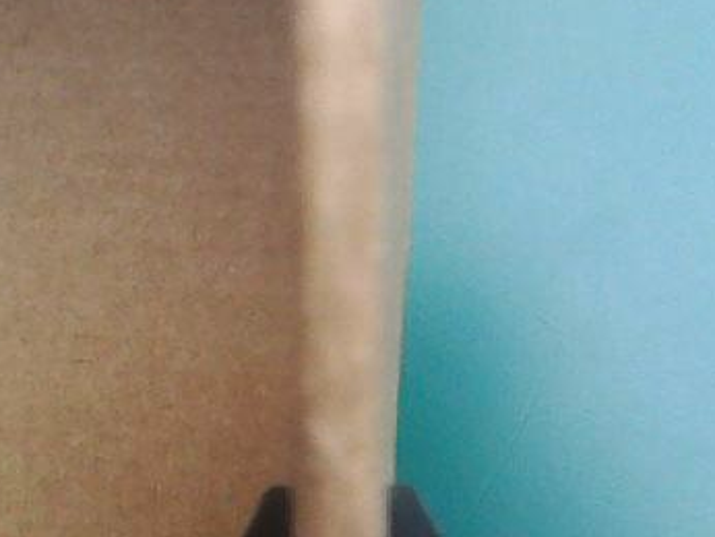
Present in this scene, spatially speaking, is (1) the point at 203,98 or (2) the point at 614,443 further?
(2) the point at 614,443

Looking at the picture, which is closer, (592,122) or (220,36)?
(220,36)

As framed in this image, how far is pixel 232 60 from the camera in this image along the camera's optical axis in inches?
5.98

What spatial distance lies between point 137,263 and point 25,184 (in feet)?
0.069

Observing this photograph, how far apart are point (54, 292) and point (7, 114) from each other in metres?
0.028

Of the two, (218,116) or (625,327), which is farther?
(625,327)

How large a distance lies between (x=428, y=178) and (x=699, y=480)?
0.384 ft

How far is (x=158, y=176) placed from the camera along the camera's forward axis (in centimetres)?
15.5

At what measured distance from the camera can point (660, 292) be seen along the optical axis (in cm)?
29.7

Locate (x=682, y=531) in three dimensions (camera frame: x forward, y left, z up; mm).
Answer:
(281, -89, -72)

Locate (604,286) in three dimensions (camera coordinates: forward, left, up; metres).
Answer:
(0.300, -0.072, -0.005)

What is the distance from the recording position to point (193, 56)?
15.2 cm

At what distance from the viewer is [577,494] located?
288 mm

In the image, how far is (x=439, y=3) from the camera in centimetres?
33.0

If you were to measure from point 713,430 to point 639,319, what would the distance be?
37 mm

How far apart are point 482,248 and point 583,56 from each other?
2.65 inches

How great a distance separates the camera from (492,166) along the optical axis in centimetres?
31.5

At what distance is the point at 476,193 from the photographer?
1.028ft

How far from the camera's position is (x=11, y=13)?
0.506 ft

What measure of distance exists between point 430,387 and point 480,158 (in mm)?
72

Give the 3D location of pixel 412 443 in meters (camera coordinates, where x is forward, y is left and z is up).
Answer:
(0.300, -0.016, -0.052)
